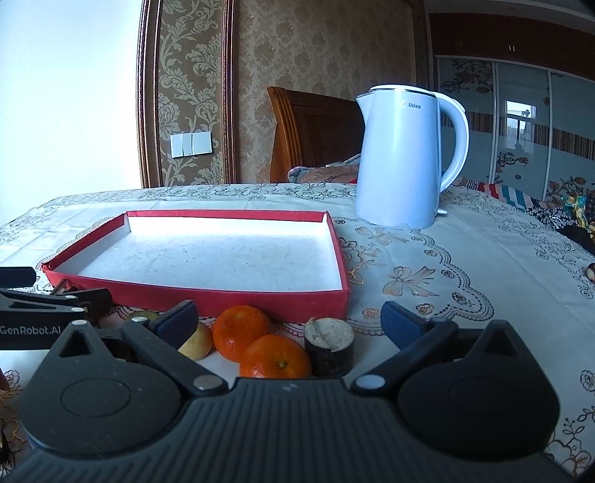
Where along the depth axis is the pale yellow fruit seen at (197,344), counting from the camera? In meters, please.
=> It's 0.174 m away.
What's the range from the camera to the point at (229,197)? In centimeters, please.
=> 57.7 cm from the camera.
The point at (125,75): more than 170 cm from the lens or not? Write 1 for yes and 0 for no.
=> 0
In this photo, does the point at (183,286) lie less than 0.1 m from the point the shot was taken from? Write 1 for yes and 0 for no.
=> 0
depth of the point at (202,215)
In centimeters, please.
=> 38.8 cm, roughly.
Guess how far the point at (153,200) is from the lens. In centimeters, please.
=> Roughly 56.7 cm from the viewpoint.
